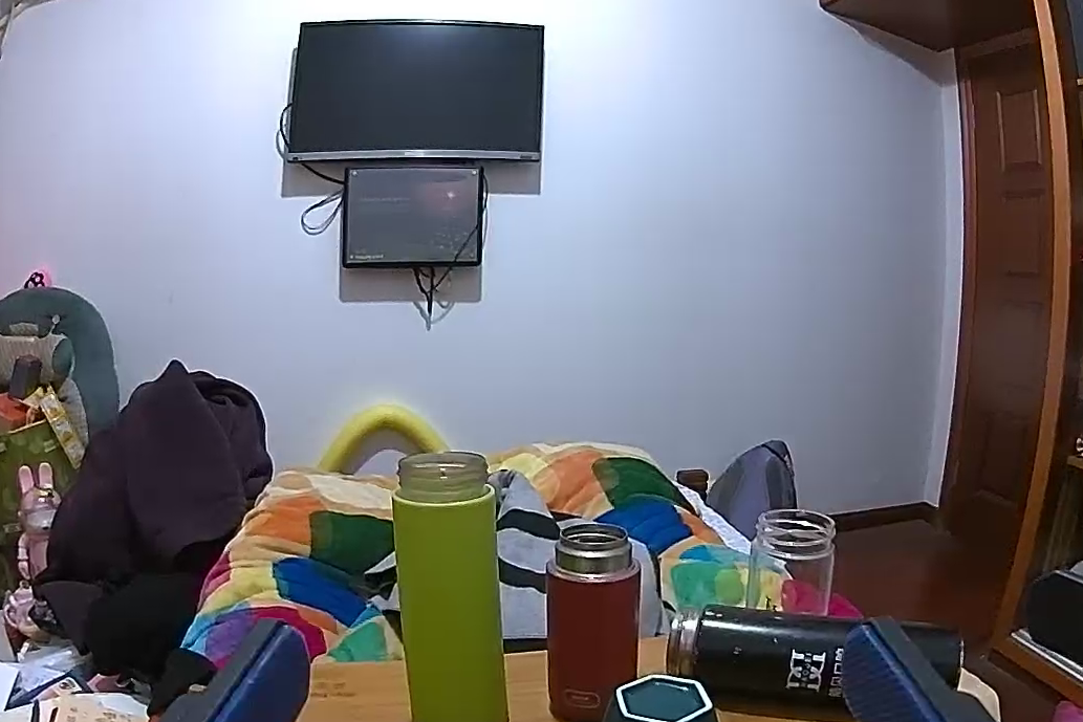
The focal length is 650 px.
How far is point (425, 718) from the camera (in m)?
0.376
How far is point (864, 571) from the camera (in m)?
2.098
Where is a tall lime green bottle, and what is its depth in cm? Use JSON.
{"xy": [446, 498], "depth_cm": 35.6}
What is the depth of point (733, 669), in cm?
41.1
